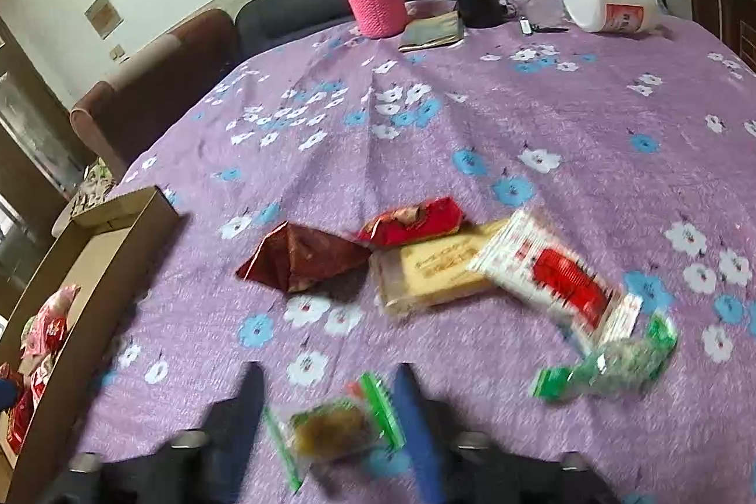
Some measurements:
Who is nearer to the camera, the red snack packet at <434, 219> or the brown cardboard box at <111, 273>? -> the red snack packet
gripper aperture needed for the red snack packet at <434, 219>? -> 1.7 centimeters
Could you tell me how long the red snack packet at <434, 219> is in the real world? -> 5.4 centimeters
